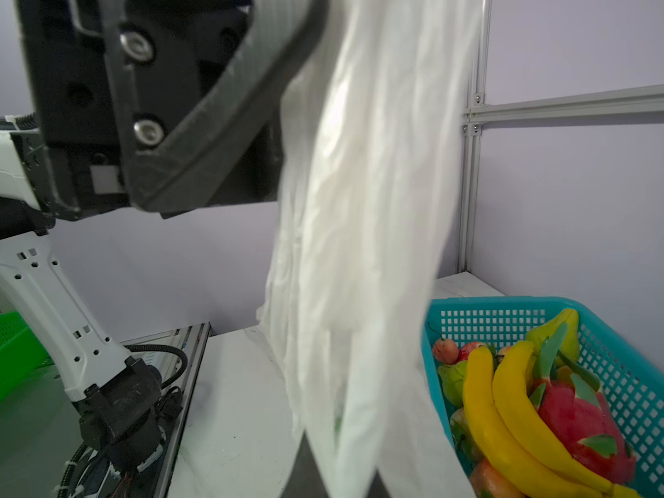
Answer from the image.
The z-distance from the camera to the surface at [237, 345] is 63 centimetres.
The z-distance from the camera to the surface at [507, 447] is 29 centimetres.
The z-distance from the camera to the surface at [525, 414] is 30 centimetres.
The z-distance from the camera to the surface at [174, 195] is 8 centimetres.
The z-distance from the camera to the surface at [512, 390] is 32 centimetres.
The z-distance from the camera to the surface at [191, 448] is 43 centimetres.
